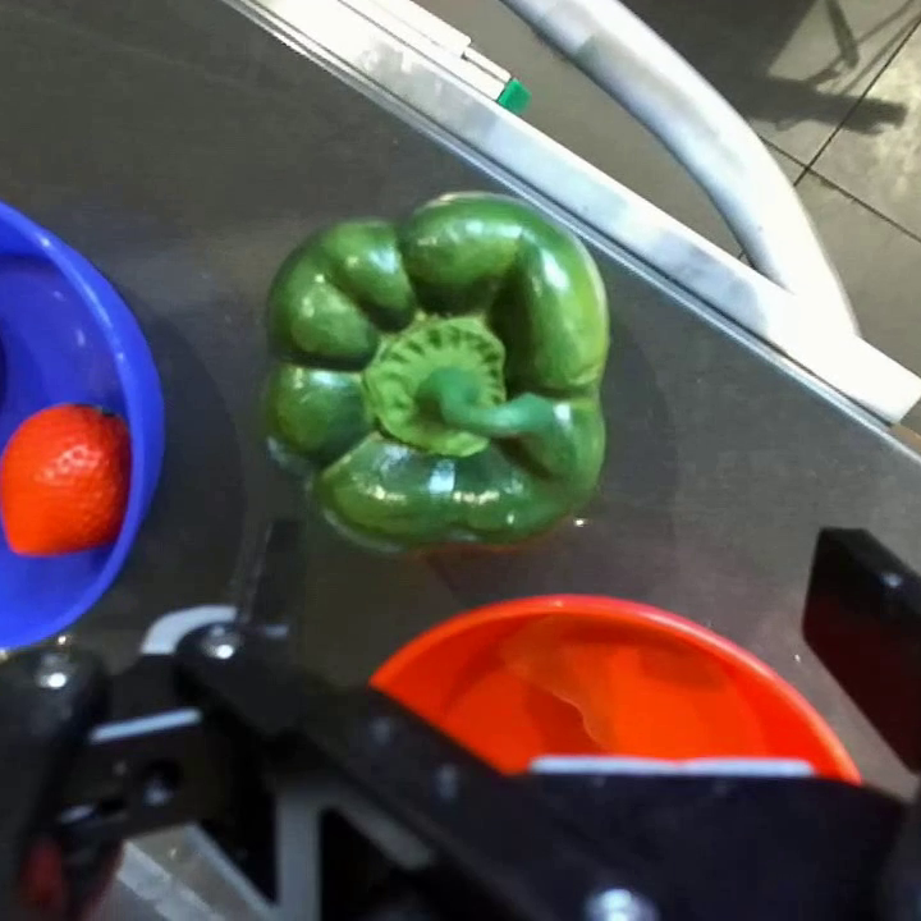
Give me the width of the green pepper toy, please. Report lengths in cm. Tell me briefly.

The green pepper toy has a width of 6.6 centimetres.

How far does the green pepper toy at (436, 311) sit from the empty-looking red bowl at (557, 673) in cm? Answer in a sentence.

The 3D distance between the empty-looking red bowl at (557, 673) and the green pepper toy at (436, 311) comes to 13.4 centimetres.

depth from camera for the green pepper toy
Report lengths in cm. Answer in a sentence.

Measured from the camera, the green pepper toy is 18.8 centimetres away.

